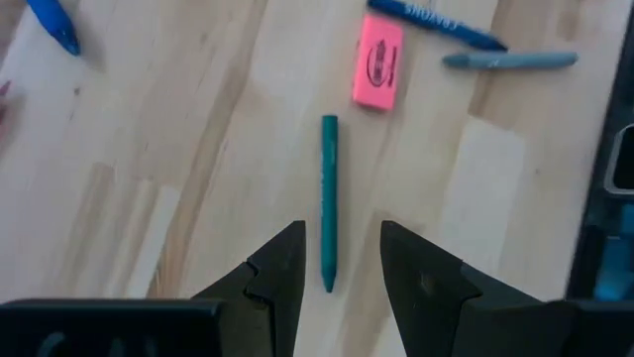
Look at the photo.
Q1. how much do we shift the wrist sideways to center the fingers on the pink rectangular eraser
Measure in millimetres.
A1. right by 21mm

Q2. Left/right offset of the teal wax crayon with respect to the end effector in millimetres?
A2. left by 5mm

Q3. Please tell me how far I should go up or down in the end effector's frame to center on the pink rectangular eraser. Measure in millimetres.
A3. up by 51mm

